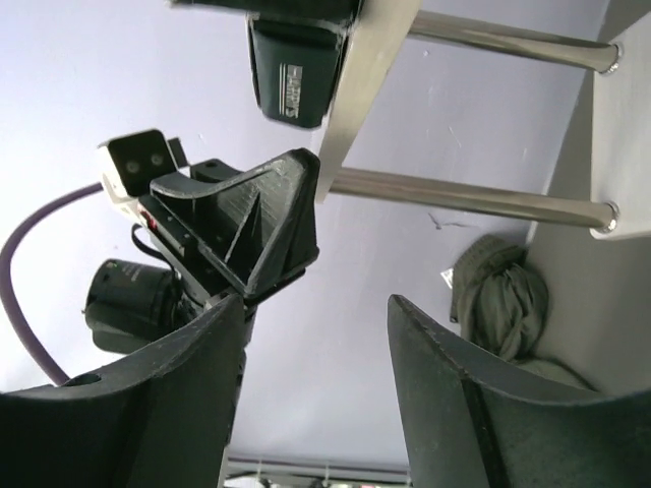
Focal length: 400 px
**Question:** which is deeper the shelf at (364, 83) or pixel (420, 322)
Tell me briefly.
**Answer:** Looks like the shelf at (364, 83).

**Question:** What is the depth value of pixel (267, 84)? No need to be exact. Tell me briefly.
**Answer:** 15 cm.

**Question:** how far apart pixel (62, 161) and the shelf at (364, 83)
No need to be exact. Tell me briefly.
**Answer:** It comes to 61 cm.

**Question:** is pixel (62, 161) more distant from the lens than pixel (75, 390)
**Answer:** yes

